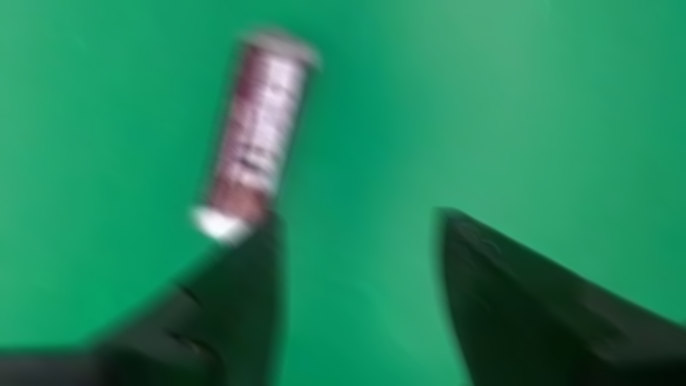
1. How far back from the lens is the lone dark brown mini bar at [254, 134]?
212 mm
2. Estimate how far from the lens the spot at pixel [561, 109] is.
217 mm
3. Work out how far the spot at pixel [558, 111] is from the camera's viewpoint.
218 mm
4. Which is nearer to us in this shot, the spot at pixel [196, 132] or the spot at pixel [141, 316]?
The spot at pixel [141, 316]
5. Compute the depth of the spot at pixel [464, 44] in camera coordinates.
211 mm
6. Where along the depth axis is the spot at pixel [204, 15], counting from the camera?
209 mm
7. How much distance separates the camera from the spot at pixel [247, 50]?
206 mm
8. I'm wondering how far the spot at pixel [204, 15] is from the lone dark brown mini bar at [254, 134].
51 mm
